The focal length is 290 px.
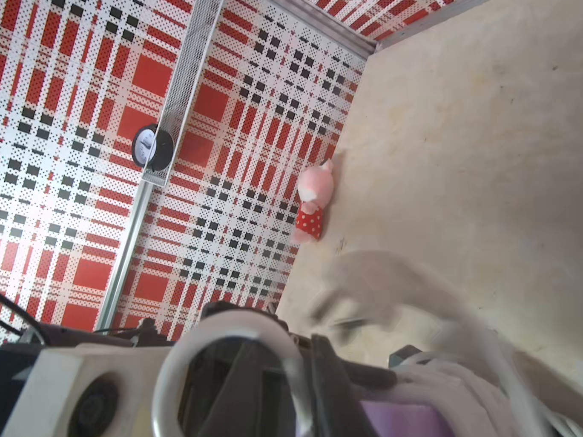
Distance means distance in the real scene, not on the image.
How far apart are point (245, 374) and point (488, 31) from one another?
0.550m

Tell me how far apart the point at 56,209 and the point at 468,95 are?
2.801ft

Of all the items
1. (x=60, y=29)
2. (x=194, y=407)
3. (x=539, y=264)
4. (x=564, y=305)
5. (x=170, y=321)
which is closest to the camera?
(x=194, y=407)

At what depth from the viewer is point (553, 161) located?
0.308 meters

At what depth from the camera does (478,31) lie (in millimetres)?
436

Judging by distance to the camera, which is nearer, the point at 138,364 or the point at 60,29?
the point at 138,364

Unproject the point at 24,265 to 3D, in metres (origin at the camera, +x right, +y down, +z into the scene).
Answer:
(-0.621, 0.100, 0.653)

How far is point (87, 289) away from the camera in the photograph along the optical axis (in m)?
0.713

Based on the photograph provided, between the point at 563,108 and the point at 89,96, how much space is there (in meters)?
0.821

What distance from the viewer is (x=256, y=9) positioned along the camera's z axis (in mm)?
680

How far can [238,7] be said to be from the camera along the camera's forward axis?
2.187 ft

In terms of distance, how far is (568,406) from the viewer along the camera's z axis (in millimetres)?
257

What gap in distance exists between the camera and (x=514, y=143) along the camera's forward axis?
1.142 ft

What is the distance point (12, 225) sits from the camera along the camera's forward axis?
0.626 m

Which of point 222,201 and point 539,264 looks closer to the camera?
point 539,264

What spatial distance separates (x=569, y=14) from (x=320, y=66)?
20.82 inches

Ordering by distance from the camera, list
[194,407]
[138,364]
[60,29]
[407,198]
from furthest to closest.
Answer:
[60,29] → [407,198] → [194,407] → [138,364]

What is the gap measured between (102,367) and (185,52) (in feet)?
2.229

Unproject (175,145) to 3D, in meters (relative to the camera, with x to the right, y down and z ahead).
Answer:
(-0.260, -0.155, 0.626)

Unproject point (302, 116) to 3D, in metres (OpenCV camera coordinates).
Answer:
(0.032, -0.267, 0.783)

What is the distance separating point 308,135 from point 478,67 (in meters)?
0.444

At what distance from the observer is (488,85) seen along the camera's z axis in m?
0.399

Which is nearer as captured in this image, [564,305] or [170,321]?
[564,305]
